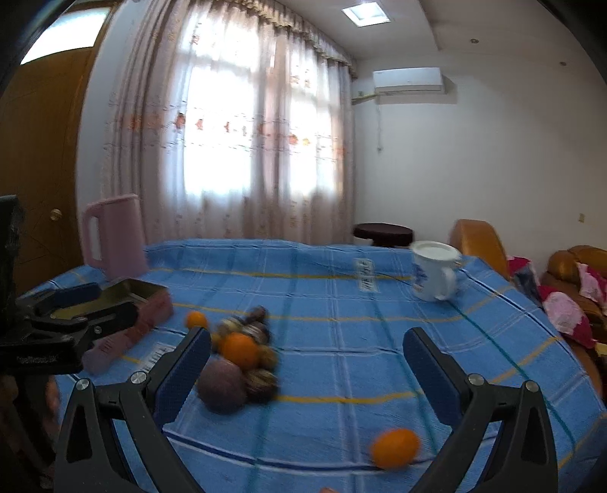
As far as I can tell, pixel (400, 200) is 2.34 m from the camera.
Of pixel (285, 200) and pixel (341, 248), the more remote from the camera is pixel (285, 200).
The segment joining pixel (285, 200) and pixel (345, 84) has a length of 1.66 m.
Along the camera's viewing axis, pixel (212, 248) is 0.56 m out.
